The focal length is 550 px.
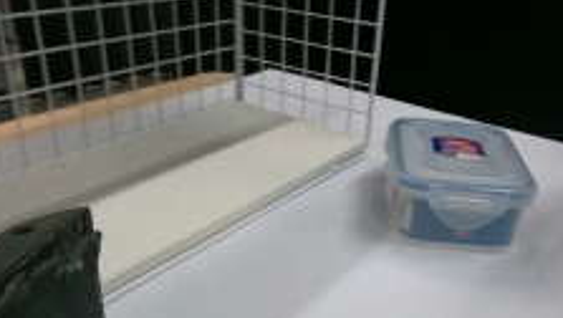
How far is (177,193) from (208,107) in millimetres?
185

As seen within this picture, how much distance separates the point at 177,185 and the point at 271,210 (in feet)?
0.228

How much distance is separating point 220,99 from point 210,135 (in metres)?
0.116

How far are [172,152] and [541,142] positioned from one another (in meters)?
0.373

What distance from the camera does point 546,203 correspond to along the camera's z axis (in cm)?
42.8

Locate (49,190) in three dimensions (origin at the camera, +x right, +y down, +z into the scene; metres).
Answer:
(-0.158, 0.022, 0.384)

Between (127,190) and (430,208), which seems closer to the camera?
(430,208)

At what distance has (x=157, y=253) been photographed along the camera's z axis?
1.057 feet

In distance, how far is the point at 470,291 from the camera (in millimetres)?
317

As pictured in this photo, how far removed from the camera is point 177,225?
35.0cm

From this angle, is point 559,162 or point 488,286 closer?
point 488,286

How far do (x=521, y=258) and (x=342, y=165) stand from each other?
0.173m

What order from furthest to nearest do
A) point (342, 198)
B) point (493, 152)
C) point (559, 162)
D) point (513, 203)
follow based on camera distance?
point (559, 162)
point (342, 198)
point (493, 152)
point (513, 203)

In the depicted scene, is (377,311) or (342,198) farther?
(342,198)

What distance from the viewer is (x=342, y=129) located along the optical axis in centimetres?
55.5

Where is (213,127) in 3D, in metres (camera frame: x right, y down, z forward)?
(-0.061, -0.028, 0.510)

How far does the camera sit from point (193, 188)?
39.7 centimetres

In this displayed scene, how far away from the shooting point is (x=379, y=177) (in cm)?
46.2

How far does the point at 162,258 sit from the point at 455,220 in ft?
0.605

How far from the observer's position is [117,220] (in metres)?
0.351

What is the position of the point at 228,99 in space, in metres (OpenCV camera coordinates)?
(-0.056, -0.063, 0.608)

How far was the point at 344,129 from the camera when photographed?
55.5 cm

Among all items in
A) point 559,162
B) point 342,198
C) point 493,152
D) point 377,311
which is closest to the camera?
point 377,311
